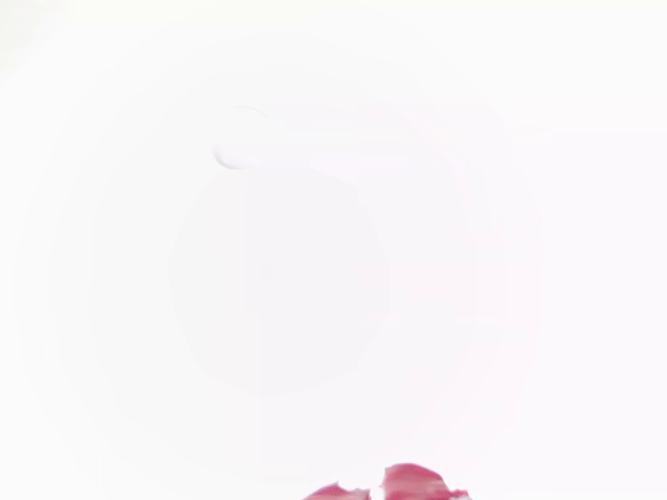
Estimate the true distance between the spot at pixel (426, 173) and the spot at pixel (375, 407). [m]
0.072
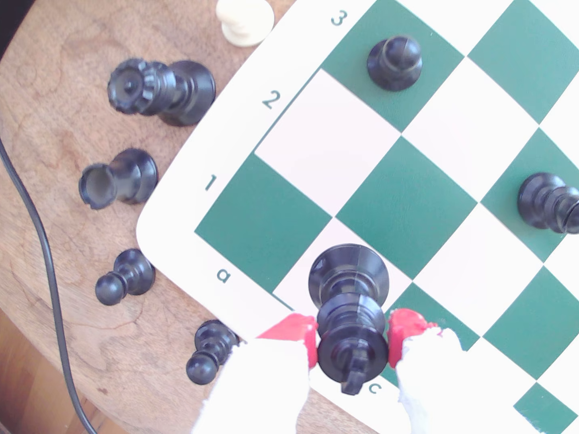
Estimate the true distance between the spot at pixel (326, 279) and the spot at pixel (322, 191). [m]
0.044
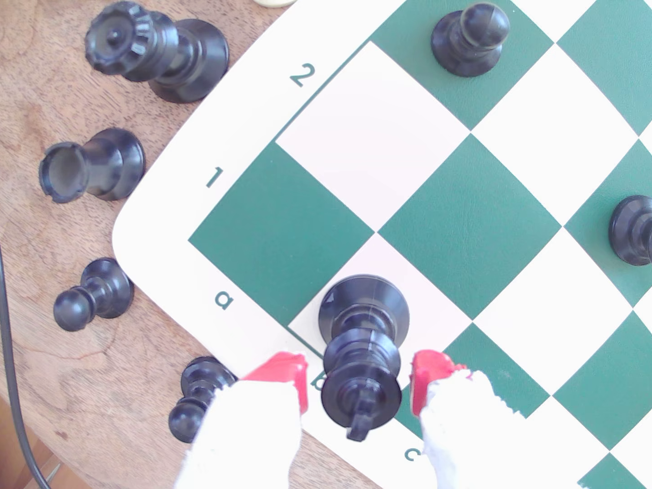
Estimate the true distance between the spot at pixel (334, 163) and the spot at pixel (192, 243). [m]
0.045
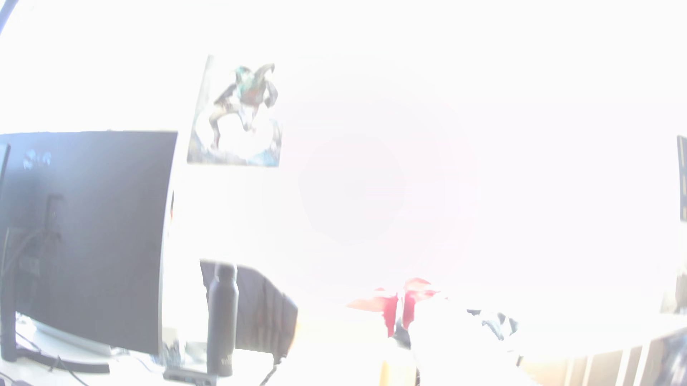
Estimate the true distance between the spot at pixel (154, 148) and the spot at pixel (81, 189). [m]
0.089
